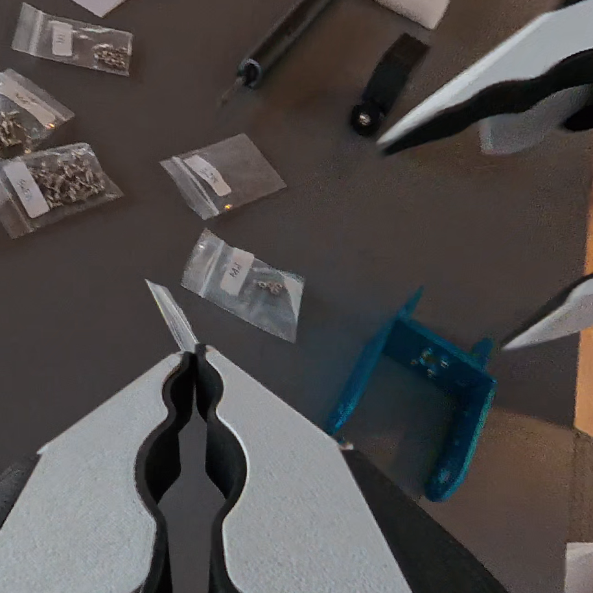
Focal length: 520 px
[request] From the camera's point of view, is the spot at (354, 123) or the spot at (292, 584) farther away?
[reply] The spot at (354, 123).
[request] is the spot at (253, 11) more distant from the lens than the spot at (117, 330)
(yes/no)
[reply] Yes.
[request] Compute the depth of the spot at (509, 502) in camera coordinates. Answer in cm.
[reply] 25.3cm.
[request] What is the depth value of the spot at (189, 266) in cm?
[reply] 25.0cm.
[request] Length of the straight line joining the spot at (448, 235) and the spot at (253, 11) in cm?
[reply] 20.4cm.
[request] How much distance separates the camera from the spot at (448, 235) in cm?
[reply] 34.3cm.
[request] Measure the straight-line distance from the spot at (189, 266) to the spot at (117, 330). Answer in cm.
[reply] 4.7cm.
